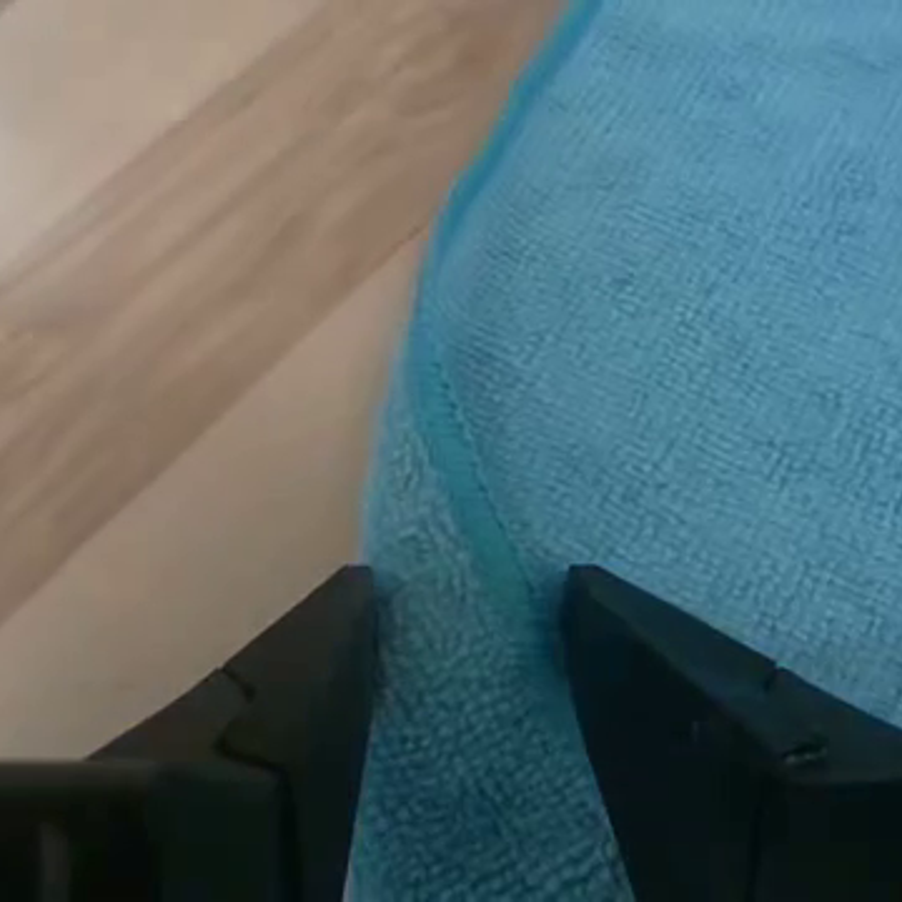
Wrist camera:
With the gripper as reference, the sky blue towel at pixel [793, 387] sits to the right.
From the wrist cam's viewpoint, getting the tool on the sky blue towel means going up.
To be level with the sky blue towel, the gripper must still advance 1.8 centimeters.
